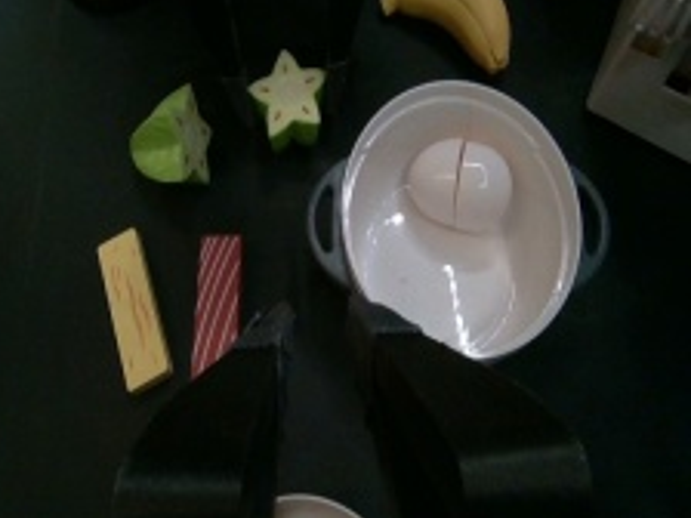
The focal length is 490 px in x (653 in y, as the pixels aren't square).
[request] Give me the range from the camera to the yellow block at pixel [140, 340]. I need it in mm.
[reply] That's 270 millimeters.
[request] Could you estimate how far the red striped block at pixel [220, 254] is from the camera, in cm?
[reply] Roughly 28.1 centimeters.
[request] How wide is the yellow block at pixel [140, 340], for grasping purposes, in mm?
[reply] My estimate is 25 millimeters.
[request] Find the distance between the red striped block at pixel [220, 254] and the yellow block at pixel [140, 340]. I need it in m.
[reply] My estimate is 0.058 meters.
